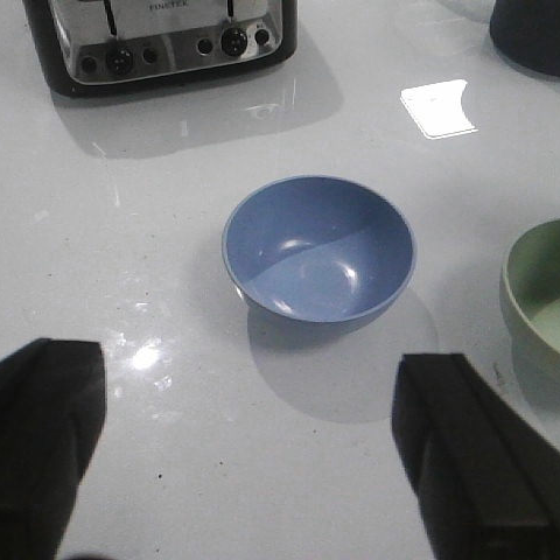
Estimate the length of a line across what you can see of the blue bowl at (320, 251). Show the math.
Actual span ≈ 13.1 cm
Opposite edges: (223, 249), (414, 249)
Apparent span = 414 - 223 = 191 px
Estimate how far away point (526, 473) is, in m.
0.077
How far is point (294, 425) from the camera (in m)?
0.369
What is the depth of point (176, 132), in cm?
56.1
